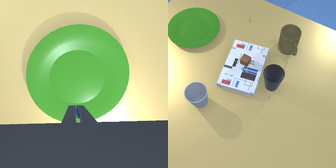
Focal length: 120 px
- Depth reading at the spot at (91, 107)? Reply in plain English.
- Its depth is about 35.2 cm.
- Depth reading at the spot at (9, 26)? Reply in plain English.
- Its depth is about 25.9 cm.
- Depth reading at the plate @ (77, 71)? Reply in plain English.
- Its depth is about 31.5 cm.
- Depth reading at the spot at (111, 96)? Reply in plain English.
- Its depth is about 34.2 cm.
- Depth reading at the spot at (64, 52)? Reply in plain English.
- Its depth is about 29.2 cm.
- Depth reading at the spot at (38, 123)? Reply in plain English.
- Its depth is about 35.9 cm.
